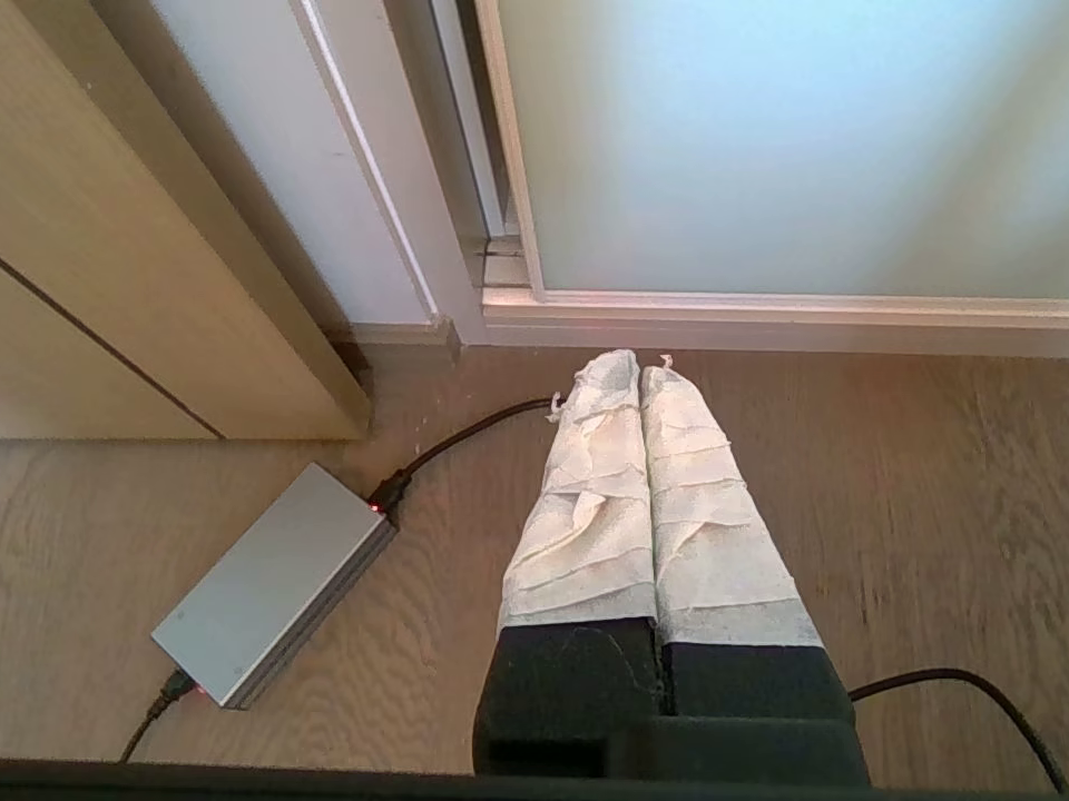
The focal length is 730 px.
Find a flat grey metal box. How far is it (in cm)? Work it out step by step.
Position in the image: (277, 583)
Endpoints: (191, 678), (360, 496)
Apparent size = √((360 − 191)² + (678 − 496)²) = 248 px
True size ≈ 21.5 cm
Distance from the camera = focal length × true size / apparent size = 730 × 21.5 / 248 = 63.3 cm
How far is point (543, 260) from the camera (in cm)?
71.3
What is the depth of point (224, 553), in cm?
73.8
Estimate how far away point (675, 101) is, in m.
0.527
